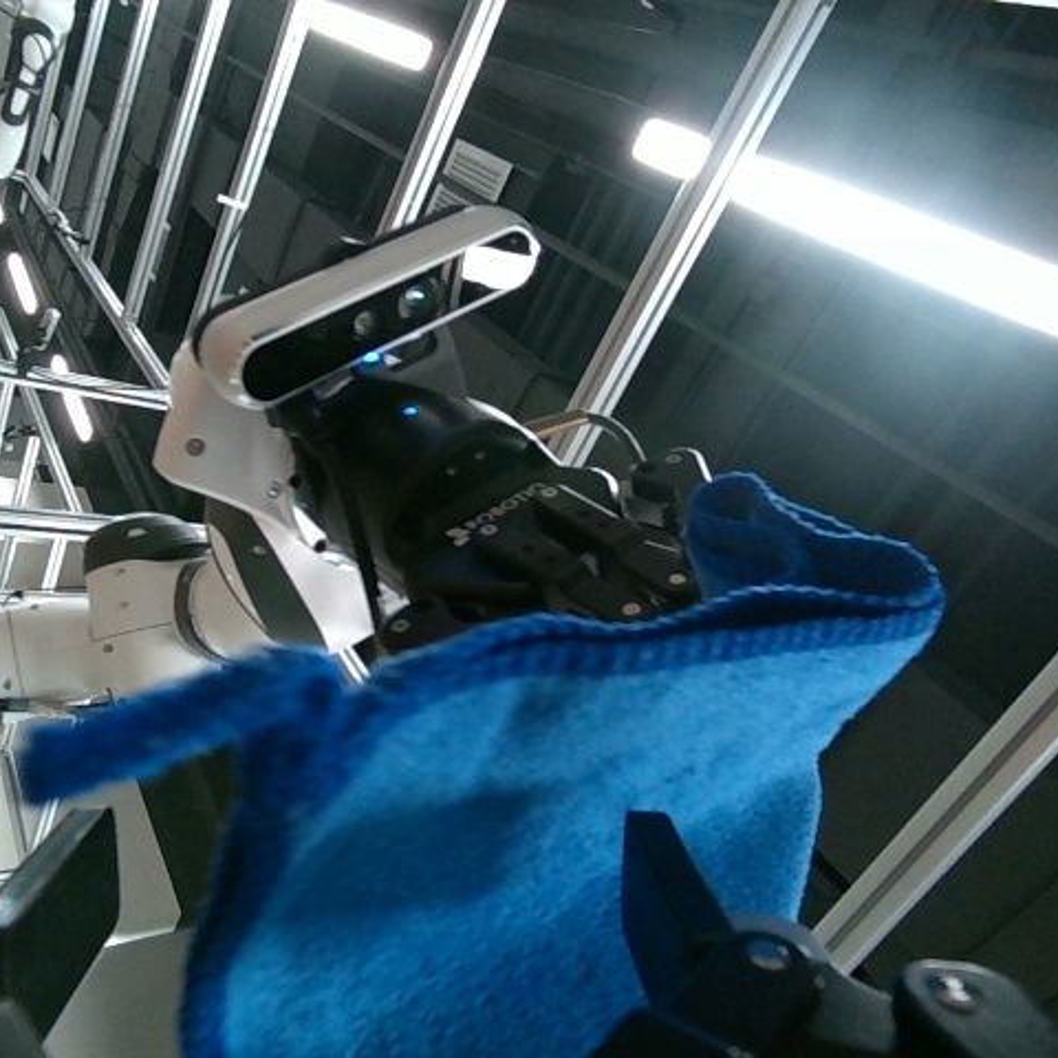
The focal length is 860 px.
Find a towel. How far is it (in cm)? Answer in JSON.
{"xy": [530, 838], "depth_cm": 14.0}
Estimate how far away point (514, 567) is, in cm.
22.0
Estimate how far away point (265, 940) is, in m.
0.12
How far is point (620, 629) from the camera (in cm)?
12.8
